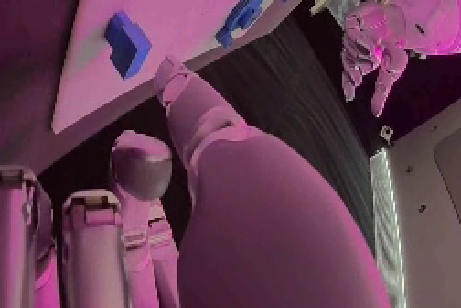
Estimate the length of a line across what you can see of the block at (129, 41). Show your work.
Actual size ~ 2.2 cm
Opposite edges: (110, 54), (144, 32)
Size in the image = sqrt((144 - 110)**2 + (54 - 32)**2) = 40 px
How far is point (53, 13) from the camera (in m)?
0.093
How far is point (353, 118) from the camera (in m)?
2.698
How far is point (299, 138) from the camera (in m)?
1.434
